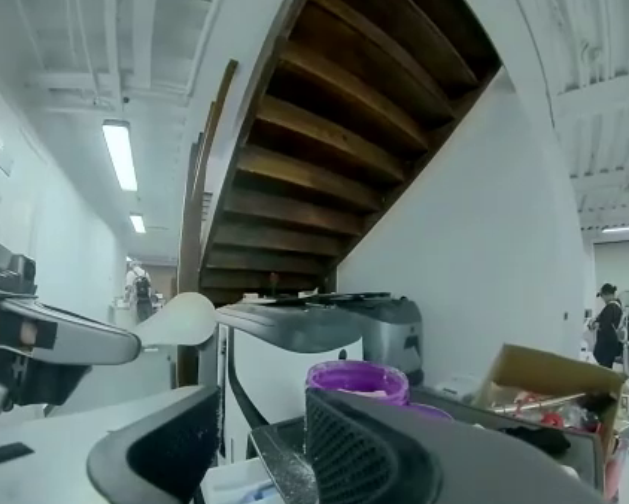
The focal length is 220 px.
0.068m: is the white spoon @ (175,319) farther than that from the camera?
yes
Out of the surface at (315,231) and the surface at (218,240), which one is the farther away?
the surface at (315,231)
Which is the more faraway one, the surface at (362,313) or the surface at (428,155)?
the surface at (428,155)
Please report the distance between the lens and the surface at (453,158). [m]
1.4m
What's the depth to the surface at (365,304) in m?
1.3m
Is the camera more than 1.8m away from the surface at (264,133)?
no
